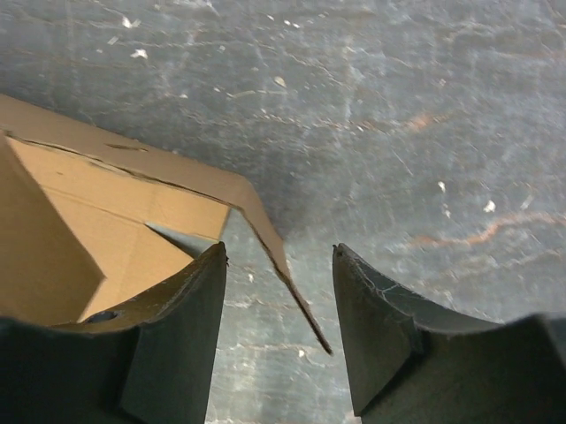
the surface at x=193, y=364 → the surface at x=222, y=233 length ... 19.0 centimetres
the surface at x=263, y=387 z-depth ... 29.4 centimetres
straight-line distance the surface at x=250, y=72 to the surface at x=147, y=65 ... 8.1 centimetres
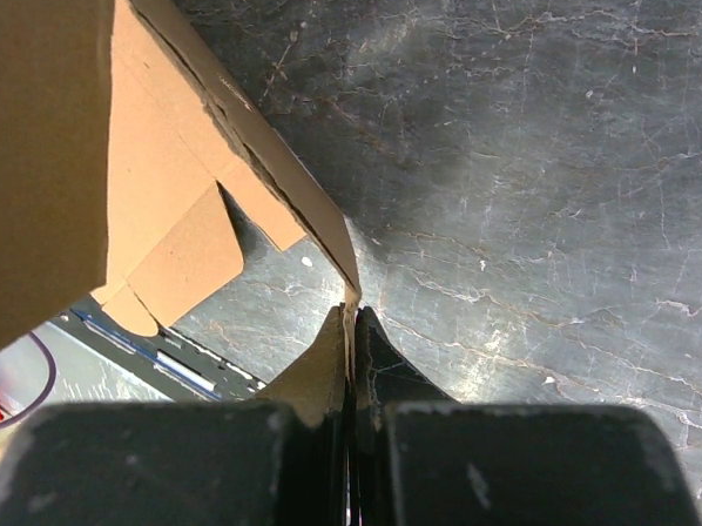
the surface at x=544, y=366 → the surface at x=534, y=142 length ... 12.5 centimetres
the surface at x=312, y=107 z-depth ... 23.1 centimetres
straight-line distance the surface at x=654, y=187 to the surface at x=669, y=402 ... 11.6 centimetres
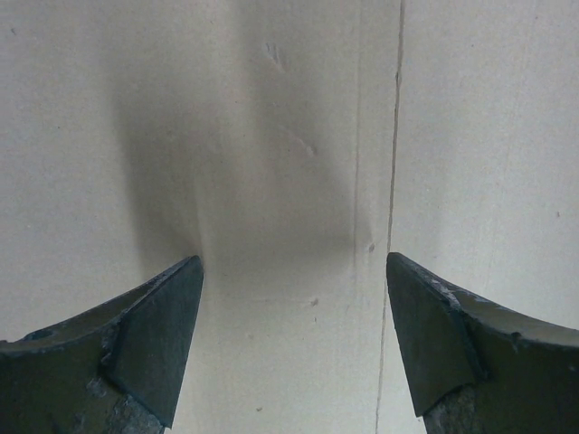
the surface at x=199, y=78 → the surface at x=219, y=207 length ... 4.9 centimetres
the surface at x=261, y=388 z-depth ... 17.4 centimetres
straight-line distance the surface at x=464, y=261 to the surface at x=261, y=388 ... 11.9 centimetres
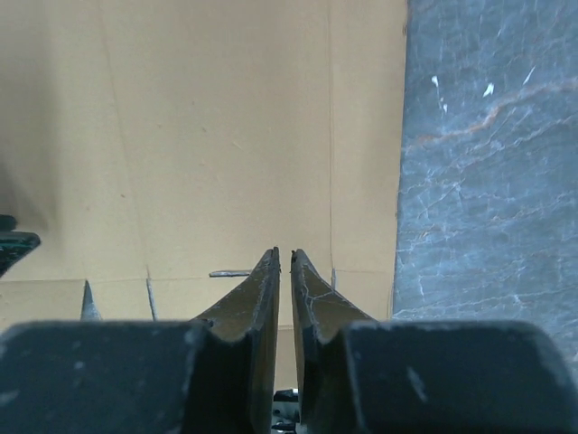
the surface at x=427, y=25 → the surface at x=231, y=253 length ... 25.7 centimetres
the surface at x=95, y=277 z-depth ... 34.2 centimetres
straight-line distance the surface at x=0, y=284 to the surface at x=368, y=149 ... 37.7 centimetres
